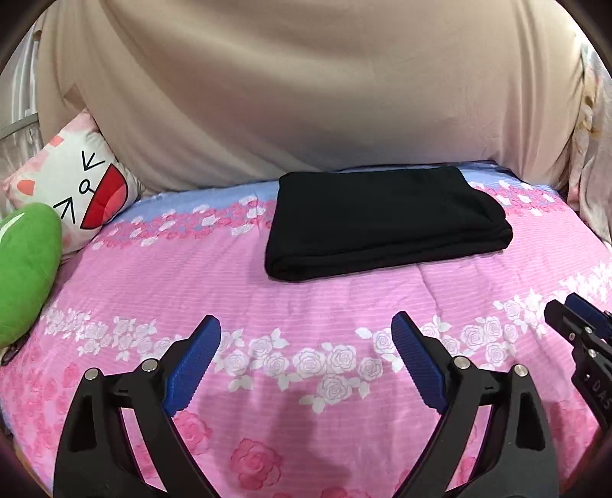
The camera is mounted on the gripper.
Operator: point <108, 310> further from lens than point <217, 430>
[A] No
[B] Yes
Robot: B
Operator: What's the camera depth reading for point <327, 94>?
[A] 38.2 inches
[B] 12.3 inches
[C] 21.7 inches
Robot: B
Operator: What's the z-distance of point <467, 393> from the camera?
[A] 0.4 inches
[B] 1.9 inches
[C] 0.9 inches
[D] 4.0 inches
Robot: B
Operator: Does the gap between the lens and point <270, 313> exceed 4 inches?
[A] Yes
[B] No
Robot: A
